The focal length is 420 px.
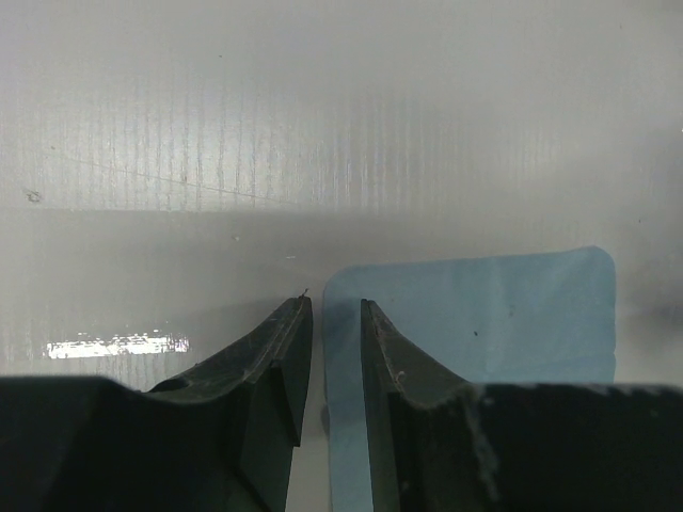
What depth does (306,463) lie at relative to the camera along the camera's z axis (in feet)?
0.52

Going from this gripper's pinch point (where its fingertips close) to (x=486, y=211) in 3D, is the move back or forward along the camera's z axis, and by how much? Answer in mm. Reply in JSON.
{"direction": "forward", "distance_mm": 19}

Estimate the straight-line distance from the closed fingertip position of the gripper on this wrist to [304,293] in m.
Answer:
0.01

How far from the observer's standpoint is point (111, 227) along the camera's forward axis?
13.5 cm

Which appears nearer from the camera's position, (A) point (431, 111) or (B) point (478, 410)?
(B) point (478, 410)

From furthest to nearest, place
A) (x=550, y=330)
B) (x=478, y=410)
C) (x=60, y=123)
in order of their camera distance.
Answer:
1. (x=550, y=330)
2. (x=60, y=123)
3. (x=478, y=410)

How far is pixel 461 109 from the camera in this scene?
16.2 centimetres

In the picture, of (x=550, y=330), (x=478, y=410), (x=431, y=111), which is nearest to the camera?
(x=478, y=410)

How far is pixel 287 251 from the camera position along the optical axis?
150mm

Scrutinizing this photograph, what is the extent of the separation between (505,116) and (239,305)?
127 mm

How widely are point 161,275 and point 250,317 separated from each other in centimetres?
3.3

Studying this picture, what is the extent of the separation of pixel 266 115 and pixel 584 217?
0.14 m

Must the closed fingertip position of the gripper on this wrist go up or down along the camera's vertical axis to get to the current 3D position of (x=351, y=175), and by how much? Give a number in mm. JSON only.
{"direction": "up", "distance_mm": 47}

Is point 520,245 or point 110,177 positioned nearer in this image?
point 110,177

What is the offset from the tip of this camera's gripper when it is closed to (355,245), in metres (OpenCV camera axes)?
(0.008, -0.022, 0.007)

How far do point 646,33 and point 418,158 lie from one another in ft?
0.40

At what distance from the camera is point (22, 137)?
5.00 inches

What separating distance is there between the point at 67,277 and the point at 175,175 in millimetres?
48

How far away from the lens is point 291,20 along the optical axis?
0.14 m

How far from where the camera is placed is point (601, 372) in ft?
0.62

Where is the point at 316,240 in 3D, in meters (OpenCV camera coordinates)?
(-0.011, -0.007, 0.153)

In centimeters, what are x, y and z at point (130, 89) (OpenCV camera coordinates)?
(-6.9, -5.5, 13.3)

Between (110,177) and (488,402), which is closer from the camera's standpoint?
(488,402)

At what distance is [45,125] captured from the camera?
12.8 centimetres

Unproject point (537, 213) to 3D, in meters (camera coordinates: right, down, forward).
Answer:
(0.080, -0.019, 0.175)

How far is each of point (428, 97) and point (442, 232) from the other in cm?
5.2

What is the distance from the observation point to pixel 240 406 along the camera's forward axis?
2.47 inches
